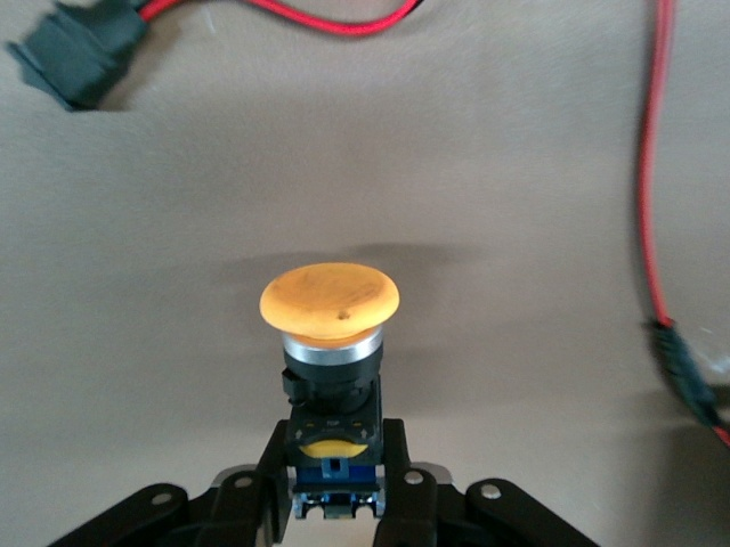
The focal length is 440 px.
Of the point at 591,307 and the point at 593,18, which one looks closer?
the point at 593,18

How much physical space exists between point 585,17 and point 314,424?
14.6 centimetres

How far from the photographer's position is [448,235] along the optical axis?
0.519 ft

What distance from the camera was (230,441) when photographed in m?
0.19

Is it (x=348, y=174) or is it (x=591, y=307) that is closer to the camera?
(x=348, y=174)

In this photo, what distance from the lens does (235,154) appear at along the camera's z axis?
14.5 cm

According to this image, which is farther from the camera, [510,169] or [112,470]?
[112,470]

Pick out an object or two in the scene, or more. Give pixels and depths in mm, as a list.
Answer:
- orange-capped button (329, 341): 120 mm

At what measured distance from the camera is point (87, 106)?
0.431 feet

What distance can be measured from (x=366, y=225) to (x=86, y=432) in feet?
0.50

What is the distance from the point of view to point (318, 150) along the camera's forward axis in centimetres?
14.5

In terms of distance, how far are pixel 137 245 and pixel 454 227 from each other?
4.46 inches

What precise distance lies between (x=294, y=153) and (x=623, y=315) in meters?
0.14

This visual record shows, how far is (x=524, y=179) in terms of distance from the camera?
15.1 cm

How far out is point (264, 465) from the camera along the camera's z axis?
128mm

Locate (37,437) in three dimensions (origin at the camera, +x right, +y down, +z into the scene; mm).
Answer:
(-144, 69, 190)

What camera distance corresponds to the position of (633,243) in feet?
0.53

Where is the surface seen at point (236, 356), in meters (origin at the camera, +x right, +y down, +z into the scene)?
(-0.053, 0.031, 0.176)
